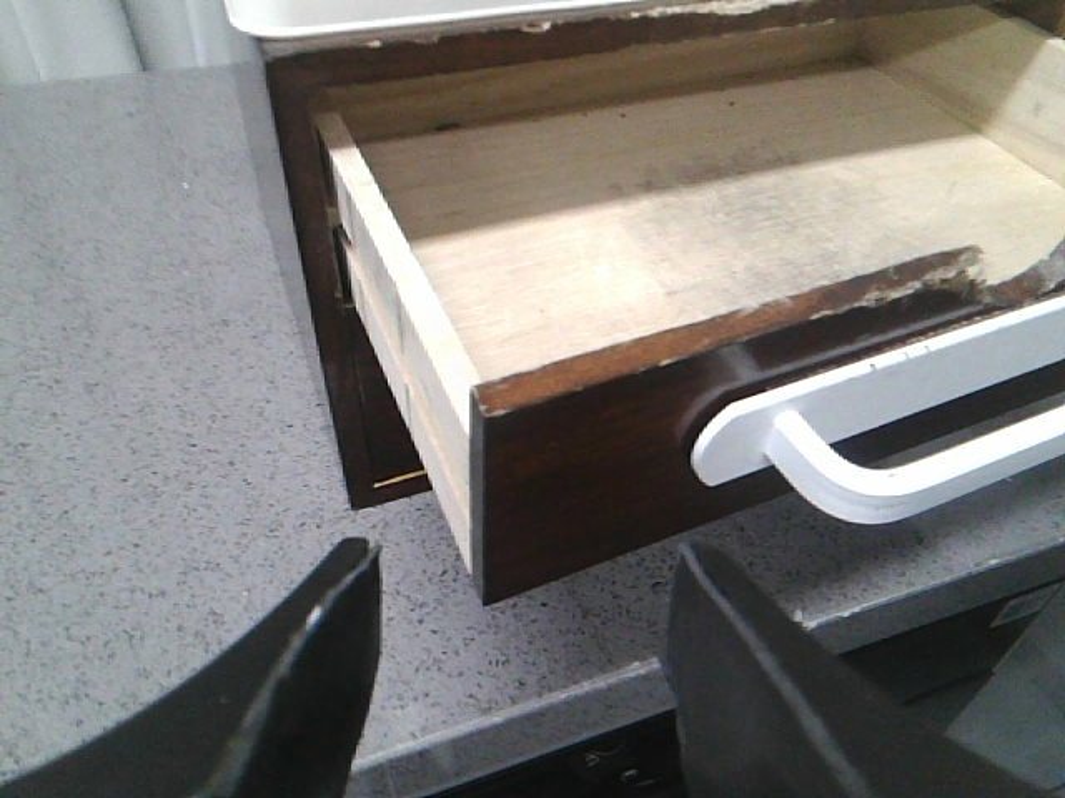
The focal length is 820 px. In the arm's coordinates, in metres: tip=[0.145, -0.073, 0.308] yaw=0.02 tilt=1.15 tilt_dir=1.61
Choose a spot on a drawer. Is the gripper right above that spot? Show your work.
Drawer: at (601, 245)
Going straight down, the gripper lands: below the image
Error right in the image ≈ 0.028 m
Error up in the image ≈ 0.208 m
Image right, in the arm's axes = (cos(yaw), sin(yaw)) = (cos(0.02), sin(0.02)) = (1.000, 0.020)
Image up, in the arm's axes = (-sin(yaw), cos(yaw)) = (-0.020, 1.000)
Move = error right · image right + error up · image up = 0.028 · (1.000, 0.020) + 0.208 · (-0.020, 1.000) = (0.024, 0.209) m
Goal = tip + move = (0.145, -0.073) + (0.024, 0.209) = (0.169, 0.136) m
Distance to move = √(0.024² + 0.209²) = 0.210 m
Lined up (within 0.02 m)? 0.210 ≥ 0.02, so no
